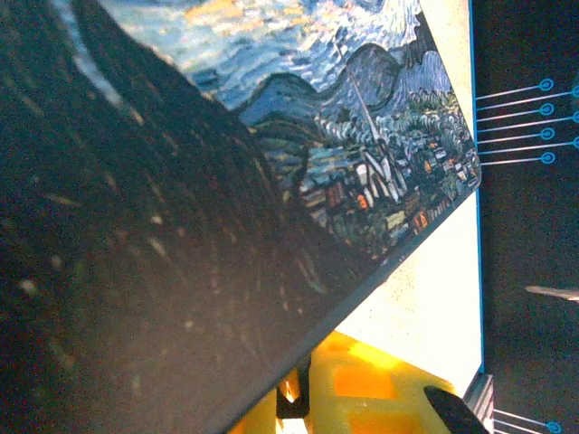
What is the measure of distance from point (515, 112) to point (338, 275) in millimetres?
635

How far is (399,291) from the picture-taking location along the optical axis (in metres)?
0.320

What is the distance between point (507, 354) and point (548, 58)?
48.0 centimetres

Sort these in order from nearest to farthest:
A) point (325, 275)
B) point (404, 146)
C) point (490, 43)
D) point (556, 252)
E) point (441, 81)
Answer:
1. point (325, 275)
2. point (404, 146)
3. point (441, 81)
4. point (556, 252)
5. point (490, 43)

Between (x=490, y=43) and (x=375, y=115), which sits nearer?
(x=375, y=115)

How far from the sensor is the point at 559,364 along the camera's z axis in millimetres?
546

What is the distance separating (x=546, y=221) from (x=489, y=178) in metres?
0.106

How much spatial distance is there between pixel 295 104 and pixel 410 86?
0.046 m

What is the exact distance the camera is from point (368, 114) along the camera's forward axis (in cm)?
7.9

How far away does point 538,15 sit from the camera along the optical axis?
0.533m

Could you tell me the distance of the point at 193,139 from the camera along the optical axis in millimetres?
51

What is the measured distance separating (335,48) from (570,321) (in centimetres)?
65.2

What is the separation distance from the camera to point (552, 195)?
1.764 feet

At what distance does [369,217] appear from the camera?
73 mm

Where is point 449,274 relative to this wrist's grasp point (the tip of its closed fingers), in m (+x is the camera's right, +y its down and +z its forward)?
(0.197, 0.038, 0.341)

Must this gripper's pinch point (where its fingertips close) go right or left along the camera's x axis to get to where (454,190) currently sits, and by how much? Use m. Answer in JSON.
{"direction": "right", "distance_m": 0.047}

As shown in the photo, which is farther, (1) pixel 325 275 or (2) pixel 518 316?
(2) pixel 518 316

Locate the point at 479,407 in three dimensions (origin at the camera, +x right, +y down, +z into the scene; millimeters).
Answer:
(294, 296, 540)

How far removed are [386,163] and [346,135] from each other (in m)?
0.014

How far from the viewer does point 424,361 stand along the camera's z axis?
0.367 m

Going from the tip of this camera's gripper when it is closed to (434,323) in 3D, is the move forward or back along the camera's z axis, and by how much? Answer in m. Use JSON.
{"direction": "forward", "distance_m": 0.298}

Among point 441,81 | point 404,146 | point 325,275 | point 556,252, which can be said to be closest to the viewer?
point 325,275

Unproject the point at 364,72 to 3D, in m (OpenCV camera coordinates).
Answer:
(0.017, -0.033, 0.081)

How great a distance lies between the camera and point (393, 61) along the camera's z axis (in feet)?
0.298

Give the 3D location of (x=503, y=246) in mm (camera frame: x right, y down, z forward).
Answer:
(359, 50, 586)

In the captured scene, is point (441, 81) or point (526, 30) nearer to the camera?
point (441, 81)

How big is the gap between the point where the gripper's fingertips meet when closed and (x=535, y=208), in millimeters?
604
